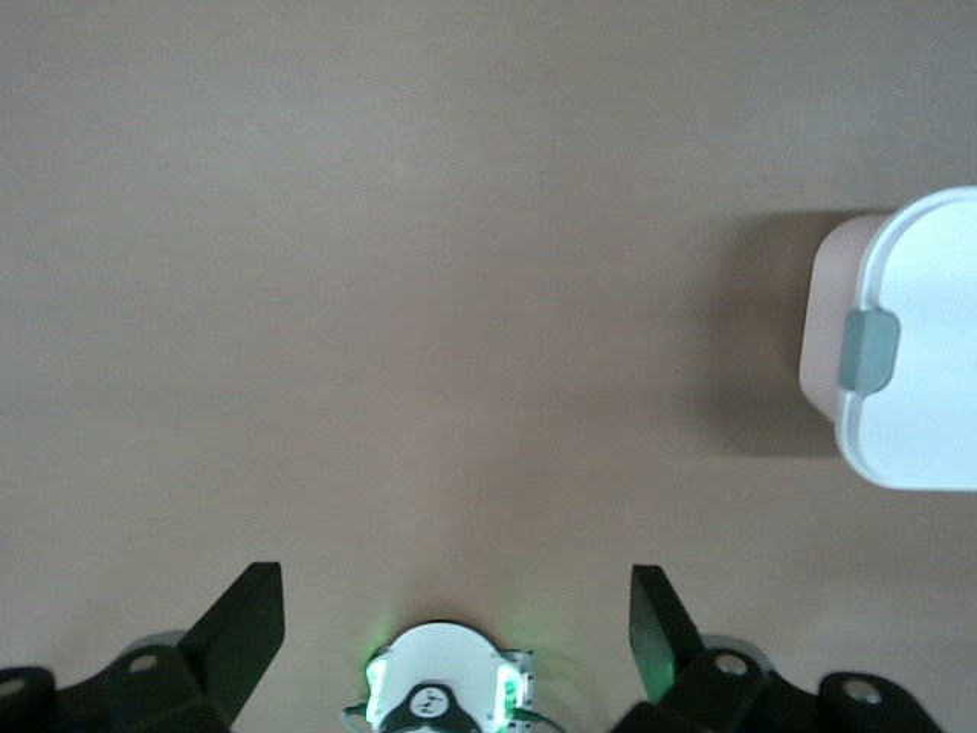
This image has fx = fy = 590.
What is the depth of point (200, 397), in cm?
64.4
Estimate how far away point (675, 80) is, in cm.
54.0
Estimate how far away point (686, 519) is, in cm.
66.1
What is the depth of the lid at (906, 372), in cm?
46.2
